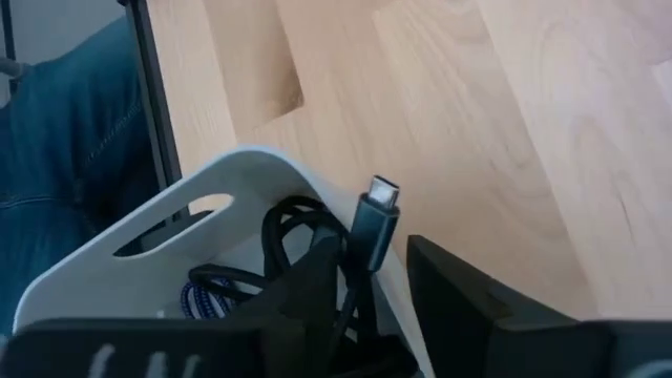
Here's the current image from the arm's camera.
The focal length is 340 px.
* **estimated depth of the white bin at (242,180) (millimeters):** 114
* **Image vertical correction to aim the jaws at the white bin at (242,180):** up
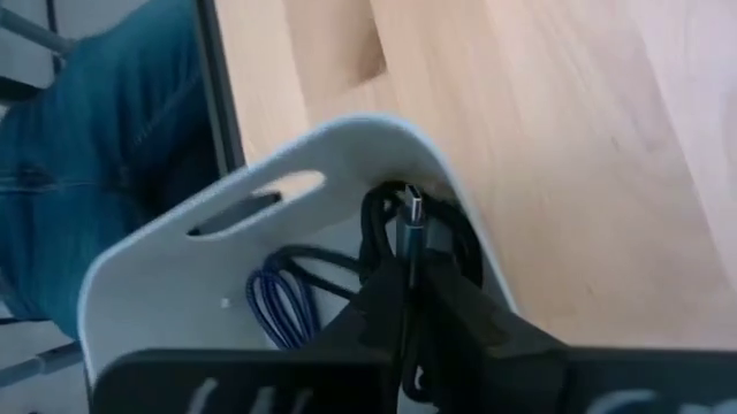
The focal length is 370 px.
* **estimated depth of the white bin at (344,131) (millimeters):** 96
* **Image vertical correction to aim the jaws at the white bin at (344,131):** up
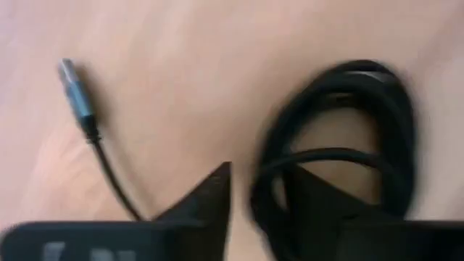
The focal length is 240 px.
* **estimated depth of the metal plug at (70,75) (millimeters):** 118
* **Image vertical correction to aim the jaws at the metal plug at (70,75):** up
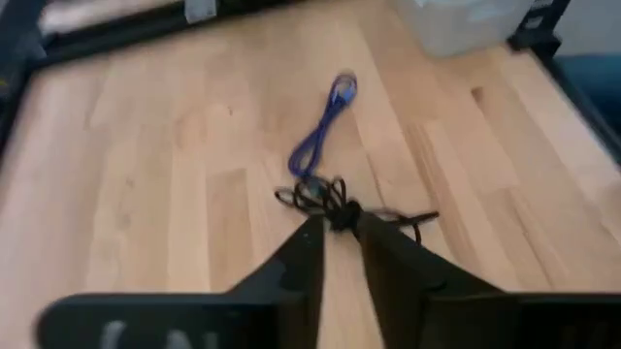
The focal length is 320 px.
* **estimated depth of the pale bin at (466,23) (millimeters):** 359
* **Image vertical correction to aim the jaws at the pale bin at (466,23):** up
